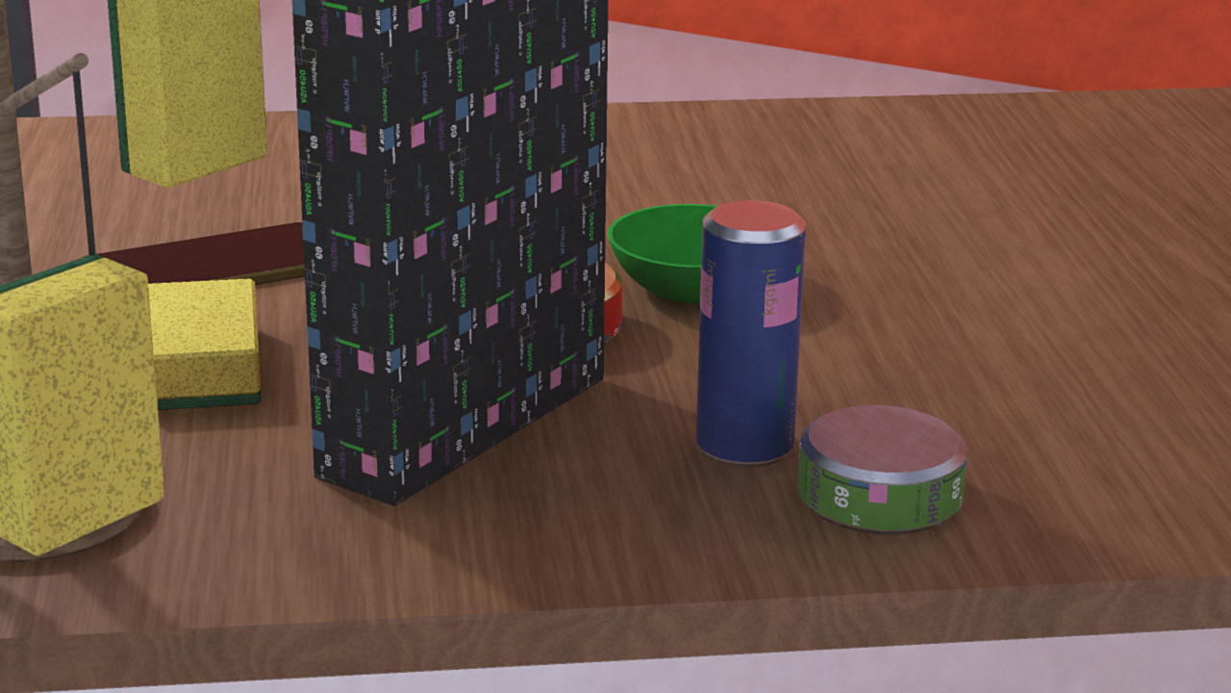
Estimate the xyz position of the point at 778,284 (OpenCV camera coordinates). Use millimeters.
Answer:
(83, -32, 1146)

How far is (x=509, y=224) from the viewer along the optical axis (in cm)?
116.9

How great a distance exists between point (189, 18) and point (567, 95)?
23.2cm

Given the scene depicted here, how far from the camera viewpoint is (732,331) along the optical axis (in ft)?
3.794

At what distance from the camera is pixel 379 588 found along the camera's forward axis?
107.1cm

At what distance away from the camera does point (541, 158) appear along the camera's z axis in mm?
1179

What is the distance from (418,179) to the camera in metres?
1.094

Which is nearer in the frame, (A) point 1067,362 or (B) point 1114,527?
(B) point 1114,527

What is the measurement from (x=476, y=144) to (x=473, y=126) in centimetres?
1.0

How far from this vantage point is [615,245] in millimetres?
1379

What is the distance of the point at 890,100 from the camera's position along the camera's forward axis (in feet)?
5.800

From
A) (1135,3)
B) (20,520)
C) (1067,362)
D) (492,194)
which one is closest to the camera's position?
(20,520)

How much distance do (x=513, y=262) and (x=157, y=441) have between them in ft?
0.883

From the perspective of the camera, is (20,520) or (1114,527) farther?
(1114,527)

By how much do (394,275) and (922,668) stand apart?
137.2cm

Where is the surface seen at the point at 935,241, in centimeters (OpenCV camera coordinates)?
(21.3, -7.0, 149.3)

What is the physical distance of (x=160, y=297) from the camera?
4.276 ft
